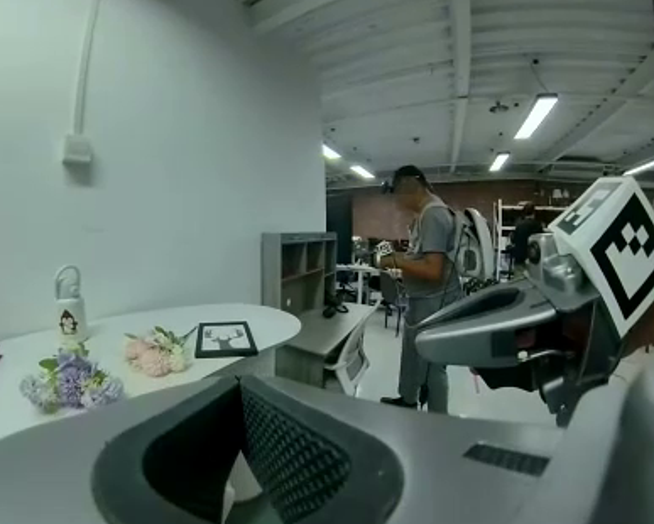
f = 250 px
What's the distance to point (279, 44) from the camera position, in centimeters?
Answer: 154.6
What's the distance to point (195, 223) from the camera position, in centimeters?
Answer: 97.3
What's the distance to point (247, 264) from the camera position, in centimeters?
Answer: 131.9
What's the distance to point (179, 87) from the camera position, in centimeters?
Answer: 83.2
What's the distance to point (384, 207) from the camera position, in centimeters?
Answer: 559.1
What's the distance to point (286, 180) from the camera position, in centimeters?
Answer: 165.0
